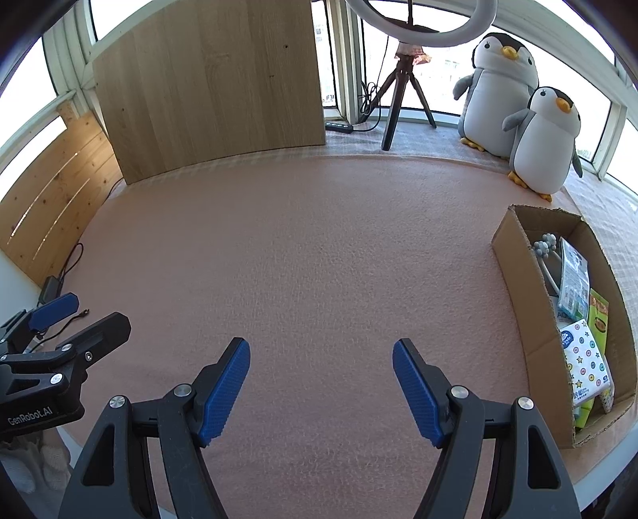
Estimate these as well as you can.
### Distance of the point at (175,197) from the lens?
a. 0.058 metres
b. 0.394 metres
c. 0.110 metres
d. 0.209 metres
b.

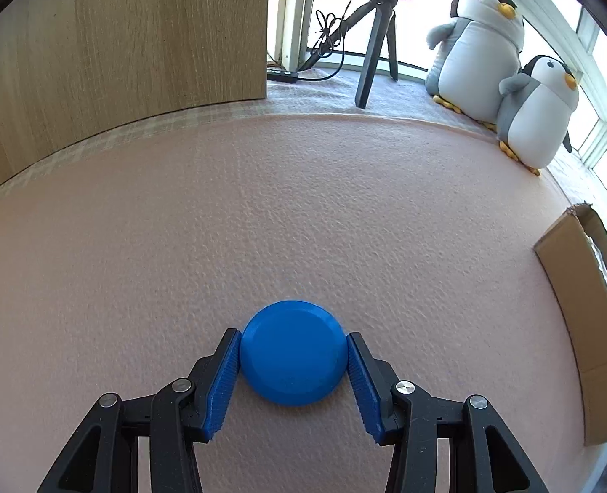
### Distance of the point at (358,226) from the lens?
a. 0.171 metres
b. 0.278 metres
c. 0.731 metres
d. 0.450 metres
a.

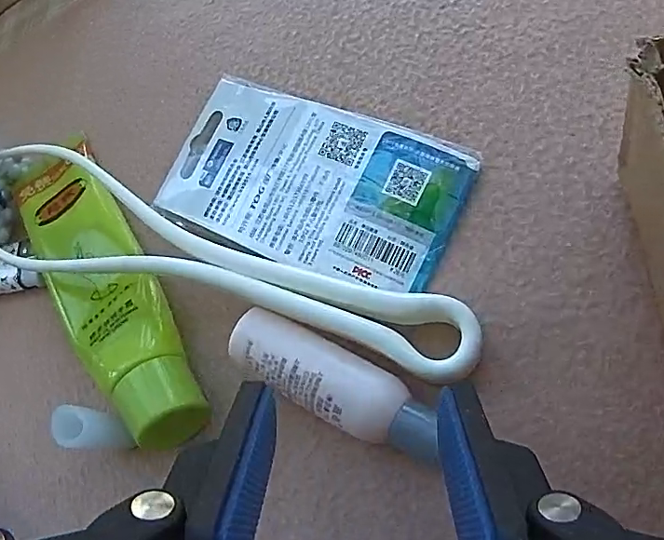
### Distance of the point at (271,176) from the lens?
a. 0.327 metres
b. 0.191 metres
b.

